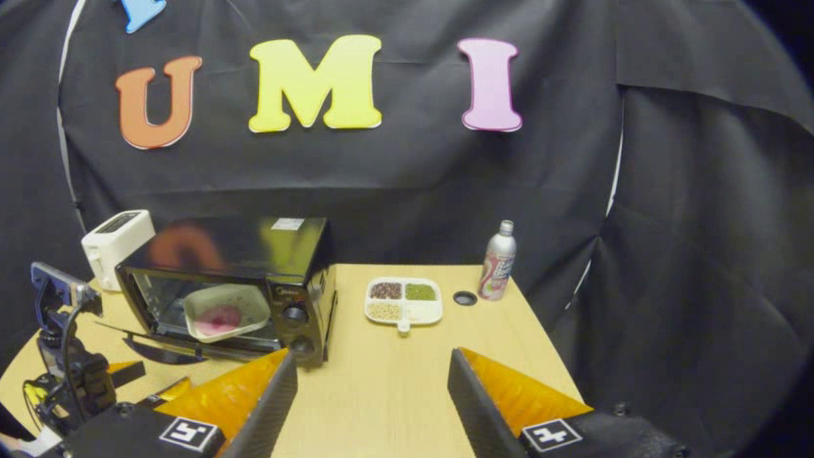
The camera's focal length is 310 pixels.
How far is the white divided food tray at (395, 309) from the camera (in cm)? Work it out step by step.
Actual span: about 15.5 cm
Edges: (364, 304), (441, 304)
Span in the image = 441 - 364 = 77 px
Distance from the camera = focal length * actual span / span in the image = 310 * 15.5 / 77 = 62.4 cm
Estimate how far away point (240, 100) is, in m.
0.70
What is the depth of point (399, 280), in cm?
68.7
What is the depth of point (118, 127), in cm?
67.4
